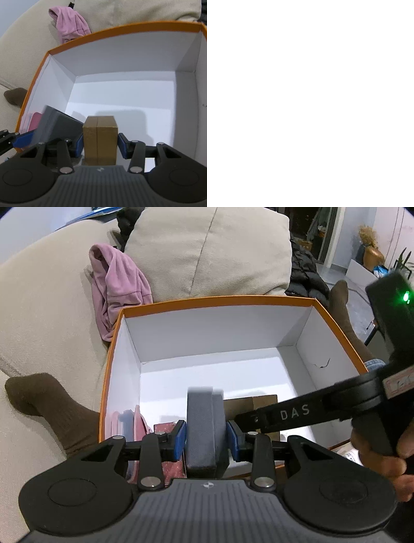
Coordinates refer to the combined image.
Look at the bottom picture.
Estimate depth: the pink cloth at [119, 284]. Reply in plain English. The pink cloth at [119, 284] appears at a camera distance of 12in.
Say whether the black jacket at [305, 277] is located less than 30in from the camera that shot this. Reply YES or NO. YES
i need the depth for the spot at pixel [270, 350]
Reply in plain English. From the viewpoint of this photo, the spot at pixel [270, 350] is 13in away.
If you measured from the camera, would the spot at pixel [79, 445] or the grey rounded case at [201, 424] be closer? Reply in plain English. The spot at pixel [79, 445] and the grey rounded case at [201, 424] differ in depth, and the closer of them is the grey rounded case at [201, 424].
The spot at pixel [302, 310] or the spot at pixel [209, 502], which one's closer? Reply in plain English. Weighing the spot at pixel [209, 502] against the spot at pixel [302, 310] for camera distance, the nearer is the spot at pixel [209, 502].
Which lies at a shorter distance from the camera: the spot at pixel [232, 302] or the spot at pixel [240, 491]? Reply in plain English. Comparing the spot at pixel [232, 302] with the spot at pixel [240, 491], the nearer to the camera is the spot at pixel [240, 491].
